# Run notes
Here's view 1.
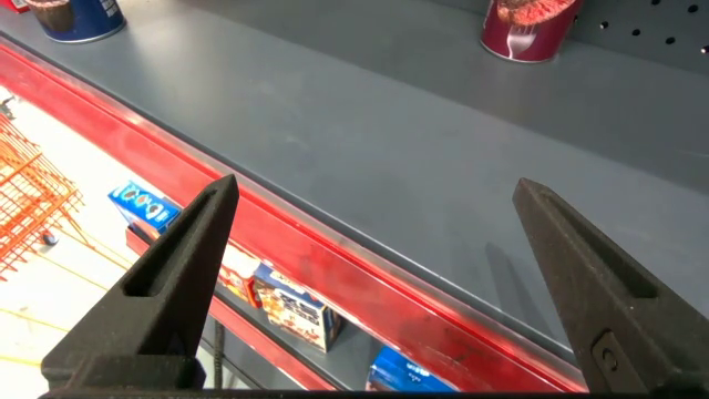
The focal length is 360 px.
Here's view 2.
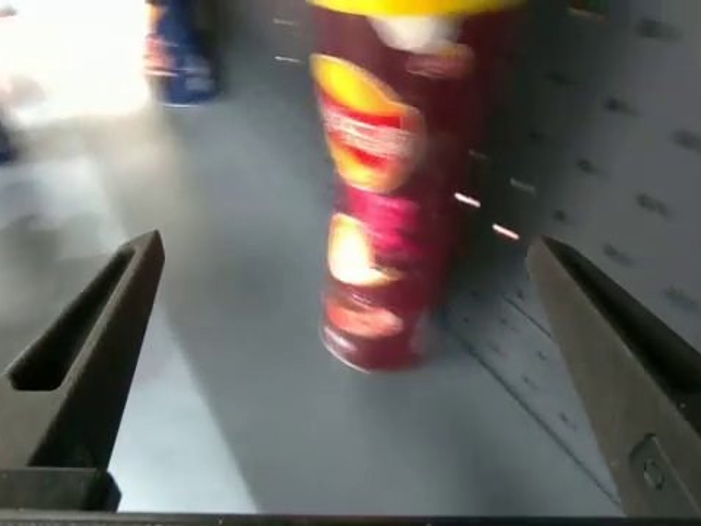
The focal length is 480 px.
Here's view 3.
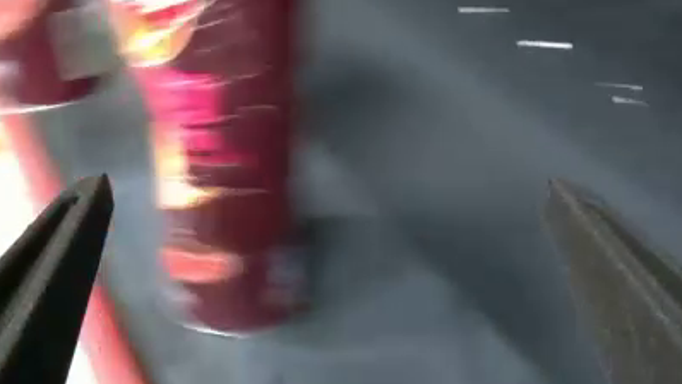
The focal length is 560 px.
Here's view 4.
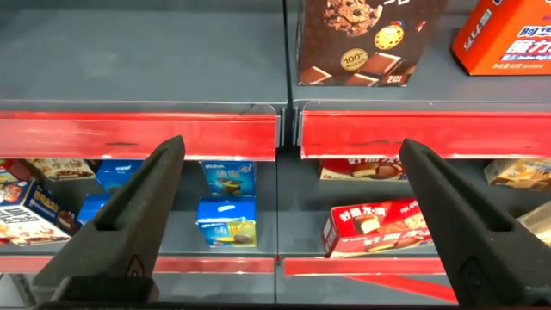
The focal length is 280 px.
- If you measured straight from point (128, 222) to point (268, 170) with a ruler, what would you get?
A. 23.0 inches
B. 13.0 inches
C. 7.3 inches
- A.
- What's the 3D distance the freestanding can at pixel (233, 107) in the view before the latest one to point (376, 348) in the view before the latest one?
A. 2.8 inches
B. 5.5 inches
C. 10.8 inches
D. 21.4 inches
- B.
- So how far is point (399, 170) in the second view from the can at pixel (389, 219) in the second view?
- 1.0 inches
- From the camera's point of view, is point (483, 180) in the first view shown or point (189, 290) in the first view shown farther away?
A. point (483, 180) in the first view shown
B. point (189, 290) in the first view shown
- A.
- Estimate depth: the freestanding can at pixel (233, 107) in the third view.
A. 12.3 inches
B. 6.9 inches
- B.
